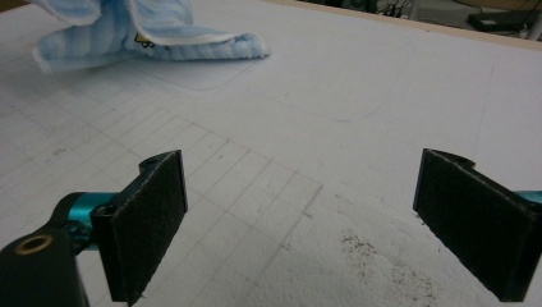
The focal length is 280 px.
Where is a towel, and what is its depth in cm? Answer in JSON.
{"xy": [146, 28], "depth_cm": 26.3}
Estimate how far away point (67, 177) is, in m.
0.192
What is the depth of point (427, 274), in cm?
13.4
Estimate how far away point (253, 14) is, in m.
0.381
